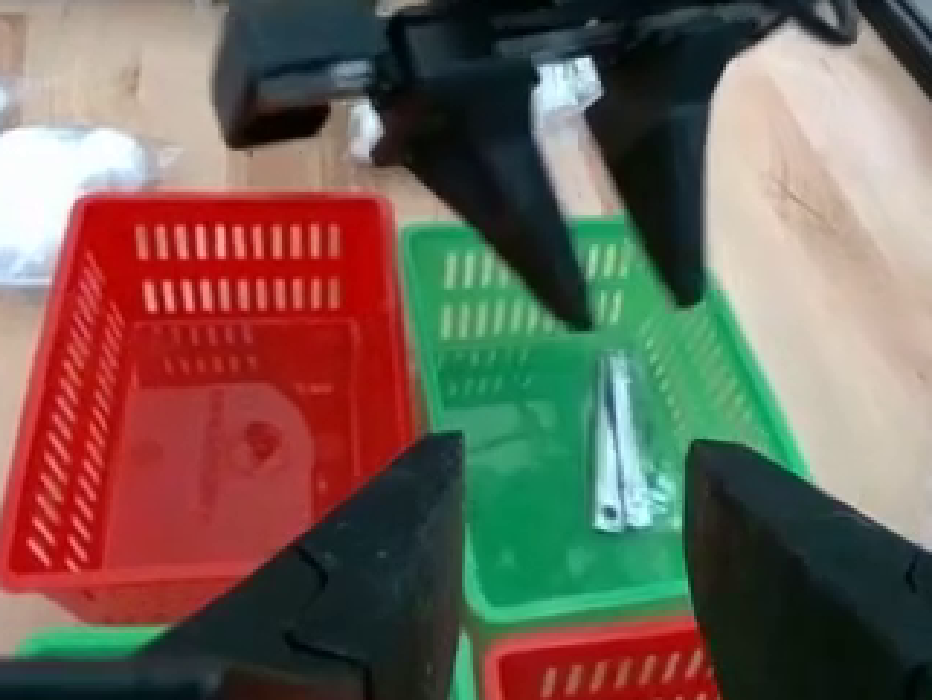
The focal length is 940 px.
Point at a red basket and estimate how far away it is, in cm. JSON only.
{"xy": [225, 390], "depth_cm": 35.4}
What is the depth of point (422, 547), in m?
0.076
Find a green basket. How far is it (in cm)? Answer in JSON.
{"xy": [558, 573], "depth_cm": 31.7}
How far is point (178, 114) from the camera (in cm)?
46.4
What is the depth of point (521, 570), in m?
0.317
